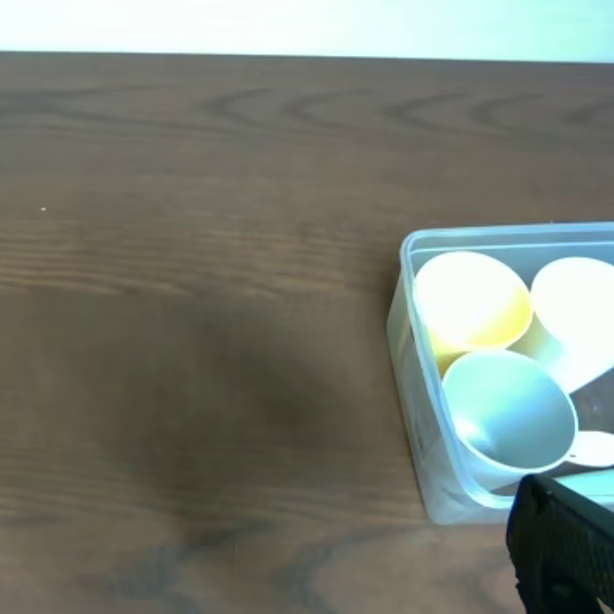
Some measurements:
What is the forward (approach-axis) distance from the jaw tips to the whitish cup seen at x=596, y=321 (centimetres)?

24.0

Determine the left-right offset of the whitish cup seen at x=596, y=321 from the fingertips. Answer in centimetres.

right 22.7

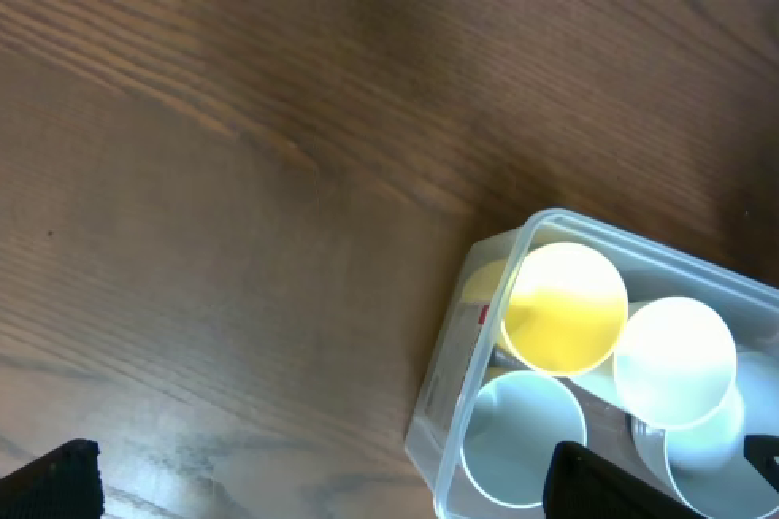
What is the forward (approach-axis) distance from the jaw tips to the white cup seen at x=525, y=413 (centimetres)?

18.3

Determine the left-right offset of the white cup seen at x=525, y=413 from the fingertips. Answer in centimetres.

right 13.1

